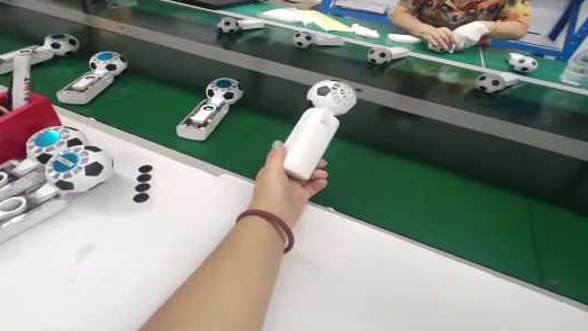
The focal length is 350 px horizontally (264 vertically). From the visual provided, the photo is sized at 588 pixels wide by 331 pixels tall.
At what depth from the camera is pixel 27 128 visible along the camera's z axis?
0.43 meters

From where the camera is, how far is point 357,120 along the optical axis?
57.92 inches

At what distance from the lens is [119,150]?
1.624ft

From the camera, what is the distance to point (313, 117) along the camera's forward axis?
43.7cm

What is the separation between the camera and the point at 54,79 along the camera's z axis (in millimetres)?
700

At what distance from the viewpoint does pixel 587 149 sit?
2.271ft

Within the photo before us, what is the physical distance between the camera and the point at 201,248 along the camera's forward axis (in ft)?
1.31

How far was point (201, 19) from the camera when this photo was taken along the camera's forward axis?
1.24m

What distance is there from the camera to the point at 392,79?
1327 mm

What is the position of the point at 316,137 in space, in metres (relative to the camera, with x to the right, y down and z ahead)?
(0.027, -0.044, 0.432)
